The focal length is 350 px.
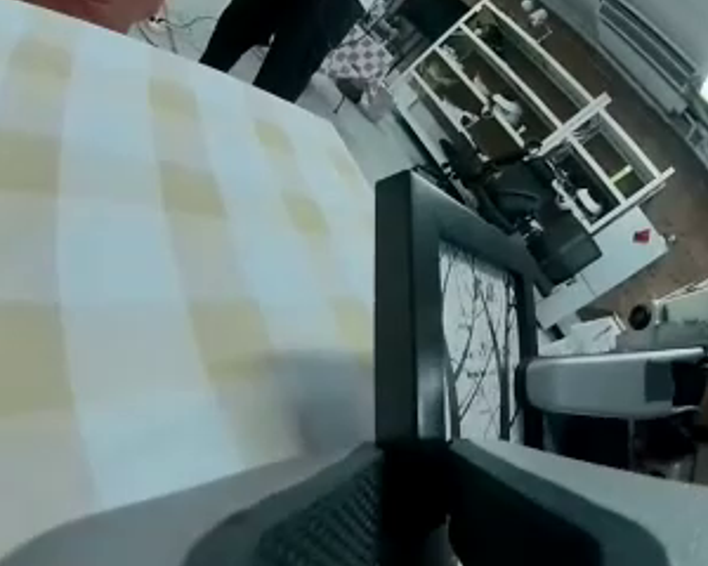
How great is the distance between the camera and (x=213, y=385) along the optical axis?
0.392 ft

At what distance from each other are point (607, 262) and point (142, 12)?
3.79 m

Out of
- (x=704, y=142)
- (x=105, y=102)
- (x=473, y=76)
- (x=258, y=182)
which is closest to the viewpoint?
(x=105, y=102)

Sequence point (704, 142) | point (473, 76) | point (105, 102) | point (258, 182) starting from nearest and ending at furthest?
point (105, 102) < point (258, 182) < point (704, 142) < point (473, 76)

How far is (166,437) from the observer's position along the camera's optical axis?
99 millimetres

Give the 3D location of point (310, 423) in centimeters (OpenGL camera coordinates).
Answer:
(-1.8, -5.5, -13.6)

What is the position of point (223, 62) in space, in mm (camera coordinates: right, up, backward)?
(-530, 840, -1235)

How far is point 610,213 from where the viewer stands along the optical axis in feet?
9.41

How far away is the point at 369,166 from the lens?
2.71 meters

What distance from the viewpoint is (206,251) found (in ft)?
0.49

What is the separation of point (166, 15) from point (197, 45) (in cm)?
33.2

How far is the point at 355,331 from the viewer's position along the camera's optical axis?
18.5cm

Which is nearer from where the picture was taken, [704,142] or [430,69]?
[704,142]

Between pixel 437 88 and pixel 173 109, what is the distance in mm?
4684

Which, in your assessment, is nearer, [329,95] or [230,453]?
[230,453]

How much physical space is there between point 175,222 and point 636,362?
21.5 cm

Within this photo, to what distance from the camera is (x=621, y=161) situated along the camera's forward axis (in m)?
2.99

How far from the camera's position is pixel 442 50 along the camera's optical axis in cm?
393.4

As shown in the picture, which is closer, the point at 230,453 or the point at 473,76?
the point at 230,453

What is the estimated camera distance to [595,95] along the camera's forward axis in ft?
10.67

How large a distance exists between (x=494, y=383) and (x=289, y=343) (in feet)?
0.29

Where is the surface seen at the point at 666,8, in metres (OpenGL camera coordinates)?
(2.647, 2.454, -1.890)

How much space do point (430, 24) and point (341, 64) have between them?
8.819 feet
